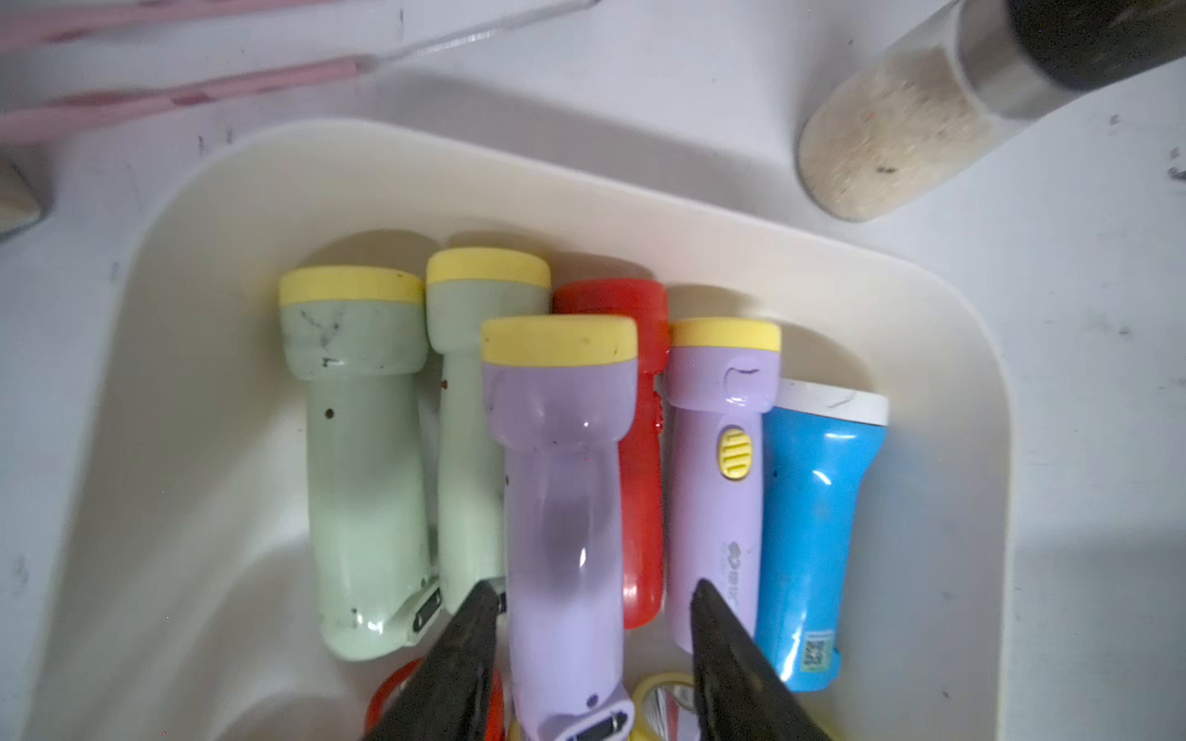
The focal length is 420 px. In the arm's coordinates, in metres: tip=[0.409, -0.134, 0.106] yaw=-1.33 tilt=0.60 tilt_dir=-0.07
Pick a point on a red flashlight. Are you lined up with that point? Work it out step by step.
Red flashlight: at (627, 297)
Where the gripper would land if lowered straight down: (575, 563)
Offset right in the image ≈ 0.022 m
Offset up in the image ≈ 0.078 m
Image right, in the arm's axes = (cos(yaw), sin(yaw)) = (cos(-1.33), sin(-1.33)) = (0.238, -0.971)
Image up, in the arm's axes = (-sin(yaw), cos(yaw)) = (0.971, 0.238)
Move = offset right · image right + offset up · image up = 0.022 · (0.238, -0.971) + 0.078 · (0.971, 0.238) = (0.081, -0.003) m
New position = tip + move = (0.409, -0.134) + (0.081, -0.003) = (0.490, -0.137) m
Distance to move = √(0.081² + (-0.003)²) = 0.081 m
Lined up (within 0.02 m)? 0.081 ≥ 0.02, so no
